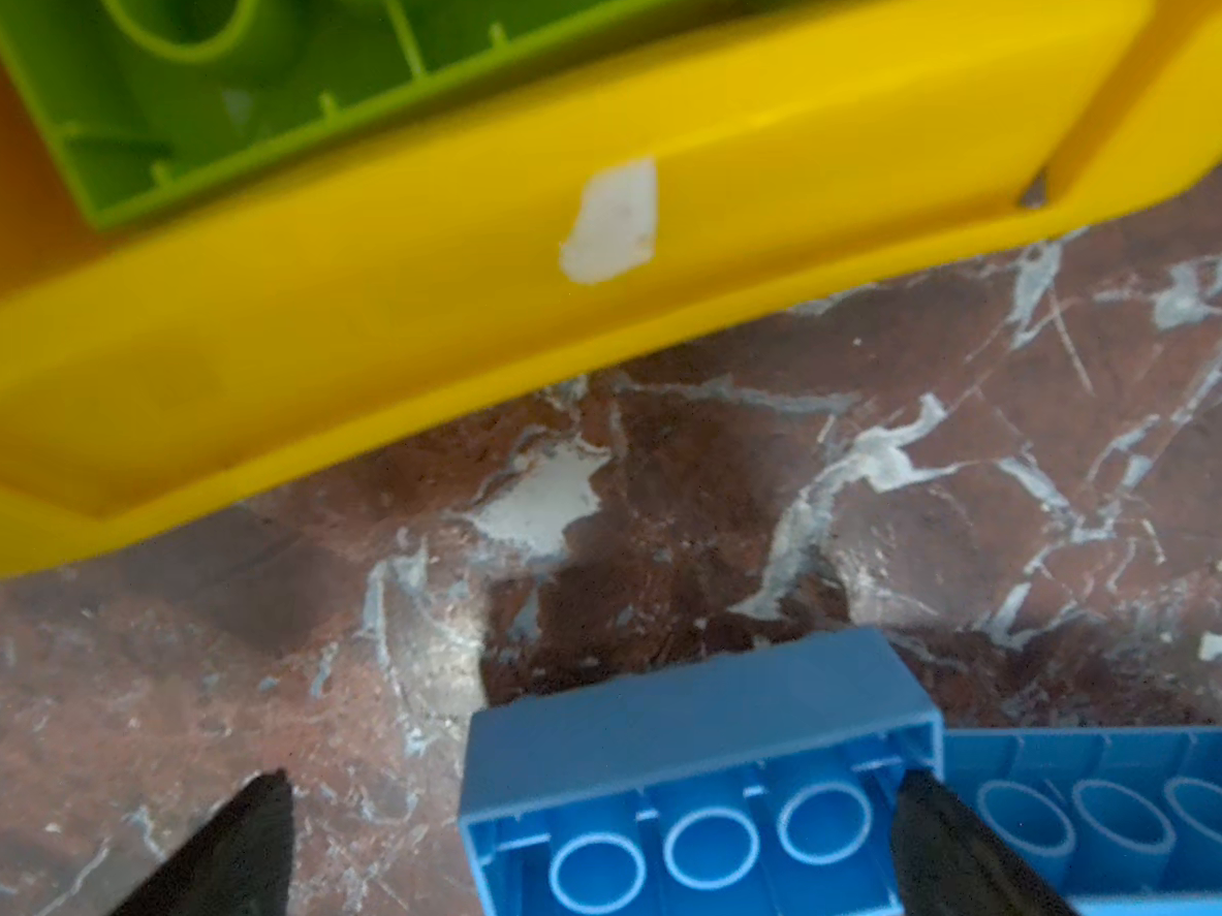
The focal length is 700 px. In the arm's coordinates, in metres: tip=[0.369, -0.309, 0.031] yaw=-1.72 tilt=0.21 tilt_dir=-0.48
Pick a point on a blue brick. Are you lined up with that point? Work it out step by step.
Blue brick: at (688, 774)
Going straight down, the gripper lands at: (583, 822)
Offset right in the image ≈ 0.014 m
Offset up in the image ≈ 0.009 m
Image right, in the arm's axes = (cos(yaw), sin(yaw)) = (cos(-1.72), sin(-1.72)) = (-0.149, -0.989)
Image up, in the arm's axes = (-sin(yaw), cos(yaw)) = (0.989, -0.149)
Move = offset right * image right + offset up * image up = 0.014 * (-0.149, -0.989) + 0.009 * (0.989, -0.149) = (0.007, -0.015) m
Target = tip + move = (0.369, -0.309) + (0.007, -0.015) = (0.376, -0.324) m
Length of the move = sqrt(0.007^2 + (-0.015)^2) = 0.017 m
Lined up (within 0.02 m)? 0.017 < 0.02, so yes
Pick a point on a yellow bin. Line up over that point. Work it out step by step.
Yellow bin: at (355, 287)
Going straight down, the gripper lands at: (583, 822)
Offset right in the image ≈ -0.018 m
Offset up in the image ≈ 0.069 m
Image right, in the arm's axes = (cos(yaw), sin(yaw)) = (cos(-1.72), sin(-1.72)) = (-0.149, -0.989)
Image up, in the arm's axes = (-sin(yaw), cos(yaw)) = (0.989, -0.149)
Move = offset right * image right + offset up * image up = -0.018 * (-0.149, -0.989) + 0.069 * (0.989, -0.149) = (0.071, 0.008) m
Target = tip + move = (0.369, -0.309) + (0.071, 0.008) = (0.440, -0.301) m
Length of the move = sqrt(0.071^2 + 0.008^2) = 0.071 m
Lined up to begin with (within 0.02 m)? 0.071 >= 0.02, so no
